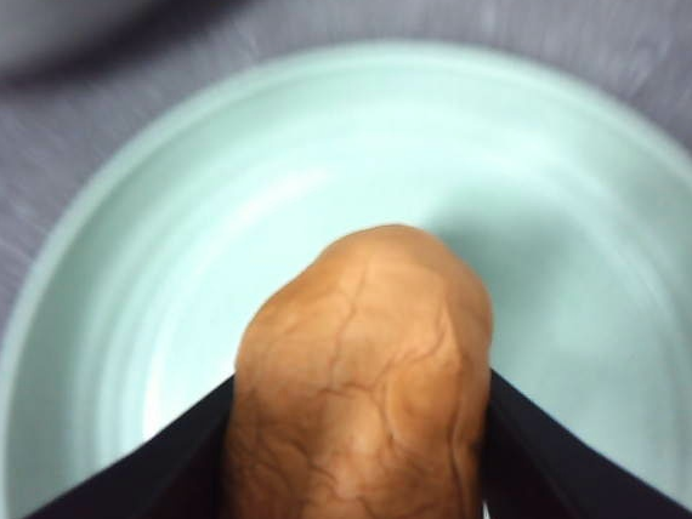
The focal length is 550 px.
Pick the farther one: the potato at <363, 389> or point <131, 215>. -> point <131, 215>
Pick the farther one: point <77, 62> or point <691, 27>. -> point <77, 62>
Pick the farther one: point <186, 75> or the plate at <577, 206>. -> point <186, 75>
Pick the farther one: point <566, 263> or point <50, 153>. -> point <50, 153>
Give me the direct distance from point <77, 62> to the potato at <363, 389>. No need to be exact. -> 170 millimeters
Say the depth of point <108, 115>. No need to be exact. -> 187 millimeters
